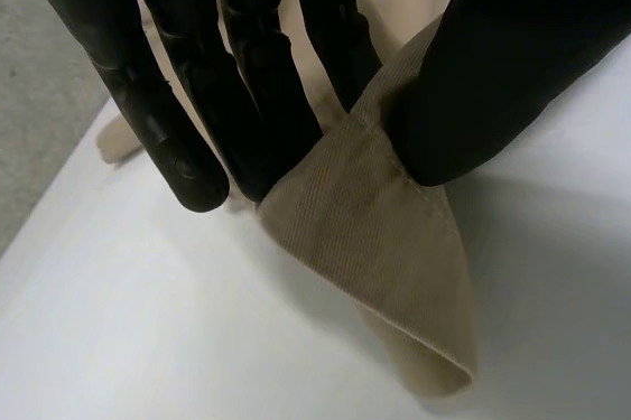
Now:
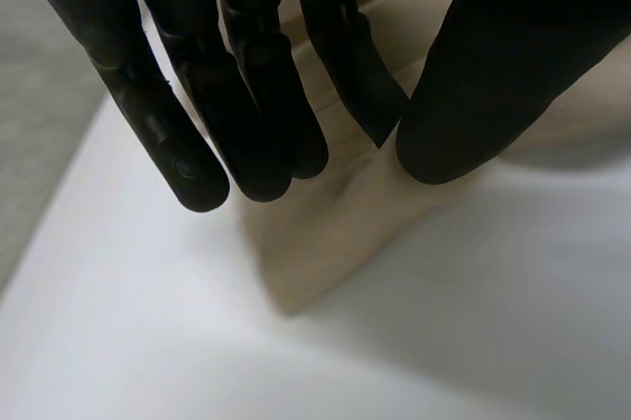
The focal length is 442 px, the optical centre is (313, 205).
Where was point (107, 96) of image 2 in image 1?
out of view
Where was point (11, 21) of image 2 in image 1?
out of view
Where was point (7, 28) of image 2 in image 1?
out of view
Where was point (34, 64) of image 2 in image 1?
out of view
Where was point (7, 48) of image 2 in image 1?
out of view
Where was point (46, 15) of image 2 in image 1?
out of view
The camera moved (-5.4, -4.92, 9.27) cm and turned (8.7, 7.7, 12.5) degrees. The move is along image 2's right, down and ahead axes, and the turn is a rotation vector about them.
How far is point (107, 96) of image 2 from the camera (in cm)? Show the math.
Same point in image 1: out of view, so can't triangulate
Depth ~ 51.0 cm
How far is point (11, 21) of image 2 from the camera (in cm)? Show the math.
Same point in image 1: out of view, so can't triangulate
Depth ~ 44.9 cm
